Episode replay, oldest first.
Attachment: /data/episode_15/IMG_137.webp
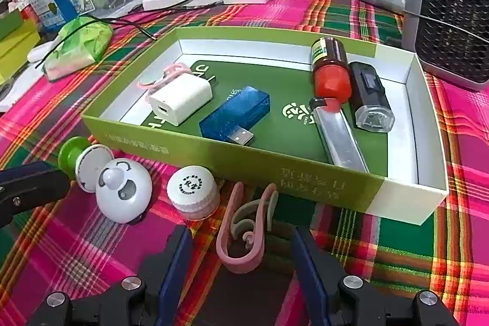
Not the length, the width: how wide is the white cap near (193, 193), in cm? about 2.6 centimeters
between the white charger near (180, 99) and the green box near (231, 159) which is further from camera the white charger
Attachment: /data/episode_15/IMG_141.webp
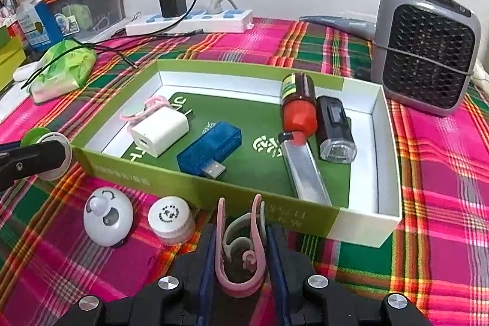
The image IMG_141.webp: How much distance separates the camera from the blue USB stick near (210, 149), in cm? about 19.3 centimeters
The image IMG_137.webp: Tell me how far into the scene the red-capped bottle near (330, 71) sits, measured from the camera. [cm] about 17.6 centimeters
